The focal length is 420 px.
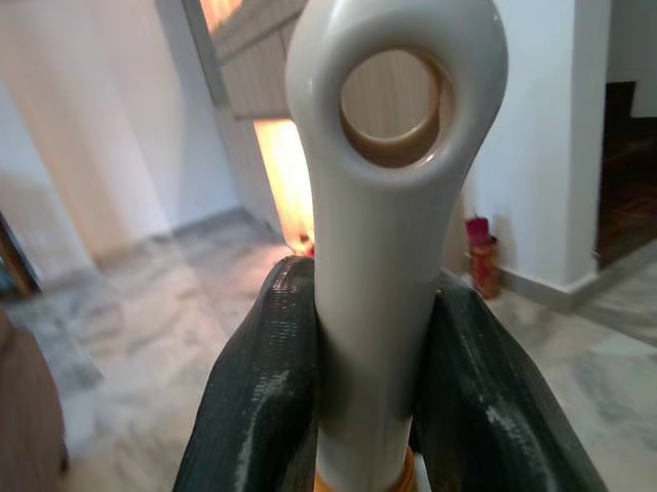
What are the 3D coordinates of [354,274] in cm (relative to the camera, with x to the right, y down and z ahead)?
(0.3, 0.4, 6.3)

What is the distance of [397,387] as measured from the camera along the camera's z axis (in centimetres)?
7.5

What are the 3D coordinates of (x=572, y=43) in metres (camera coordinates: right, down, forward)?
(0.573, -0.481, 0.997)

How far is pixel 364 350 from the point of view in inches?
2.69

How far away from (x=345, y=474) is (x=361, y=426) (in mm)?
17

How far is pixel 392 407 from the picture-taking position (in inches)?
3.05

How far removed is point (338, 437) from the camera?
80 mm

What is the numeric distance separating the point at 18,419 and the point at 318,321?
43.82 inches

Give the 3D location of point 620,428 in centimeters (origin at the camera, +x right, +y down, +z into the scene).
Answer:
(63.3, 40.7, 91.8)

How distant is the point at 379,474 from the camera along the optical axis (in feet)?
0.289

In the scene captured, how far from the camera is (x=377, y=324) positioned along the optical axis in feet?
0.216

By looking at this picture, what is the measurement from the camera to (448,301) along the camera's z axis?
72mm

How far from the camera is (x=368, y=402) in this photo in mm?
75

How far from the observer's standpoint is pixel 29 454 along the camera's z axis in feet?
2.924
